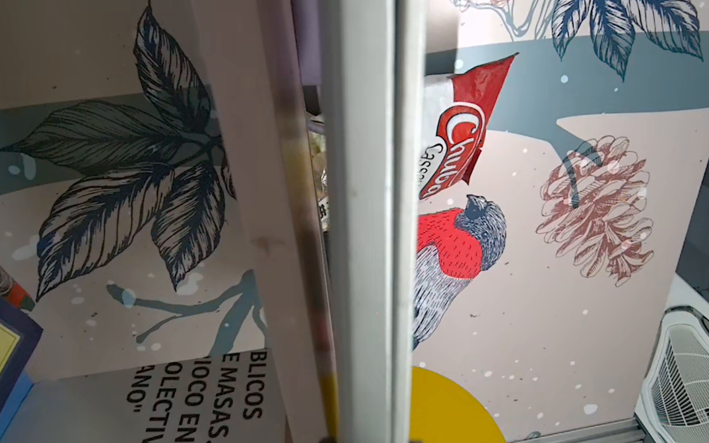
### closer one? the point at <476, 311> / the point at <534, 102>
The point at <534, 102>

### Estimate how far from the lens the point at <61, 211> is.
53.9cm

### Estimate the camera's range to the point at <153, 14>.
44.7cm

### please estimate depth for the point at <644, 46>
49.6cm

